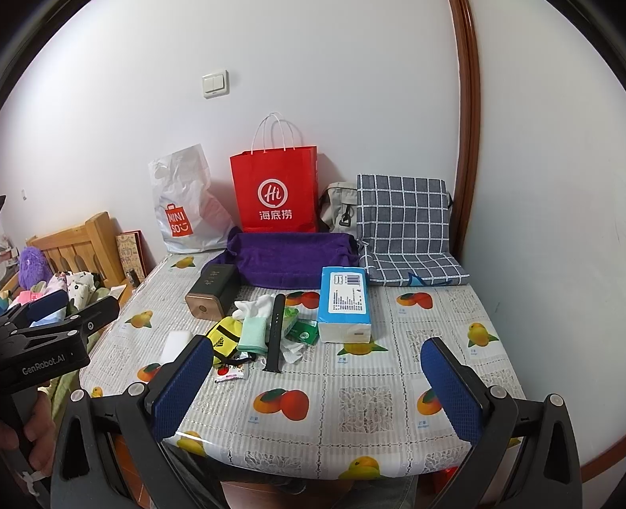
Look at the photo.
what's the gap in depth from pixel (283, 305) to pixel (364, 97)
Round it.
21 centimetres
In this photo, does pixel (326, 332) lie less than 20 centimetres from the point the shot was taken from? True or false?
false
Give the depth of pixel (178, 219) relative to the camera. Round it.
62 centimetres
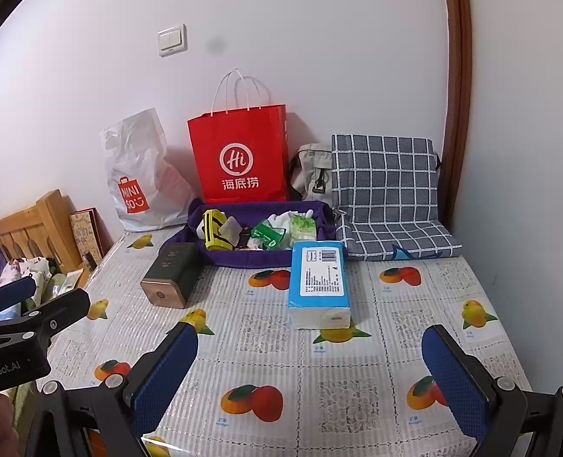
what's the gap in depth from pixel (387, 341) to pixel (447, 173)
Round it.
34 centimetres
In this photo, does pixel (370, 258) lie less than 40 centimetres from the point the shot was taken from? True or false?
false
Give the depth of pixel (470, 96) relative to the camera. Round it.
54 centimetres
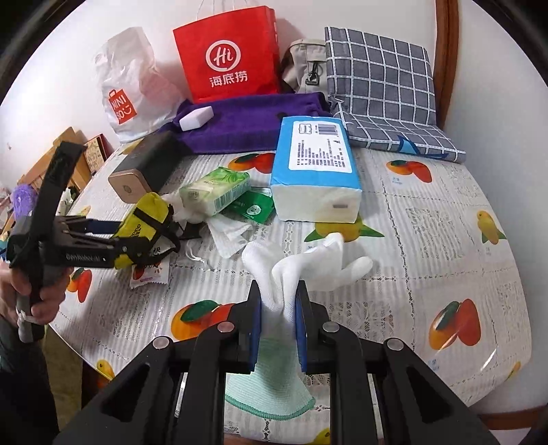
In this photo, does pixel (216, 156) lie less than 10 centimetres from the point the shot was taken from? True or false?
false
Give the depth of pixel (405, 247) relative to the camera. Round it.
20 centimetres
